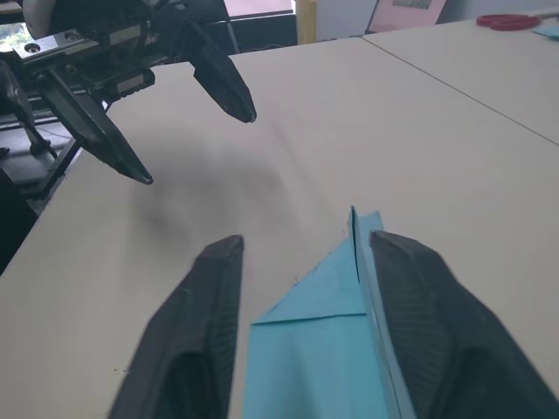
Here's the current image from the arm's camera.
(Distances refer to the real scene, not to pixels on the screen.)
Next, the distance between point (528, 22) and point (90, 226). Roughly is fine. 27 in
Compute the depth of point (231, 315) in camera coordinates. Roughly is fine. 3 in
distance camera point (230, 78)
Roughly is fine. 9 in
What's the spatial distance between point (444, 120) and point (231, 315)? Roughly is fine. 12 in
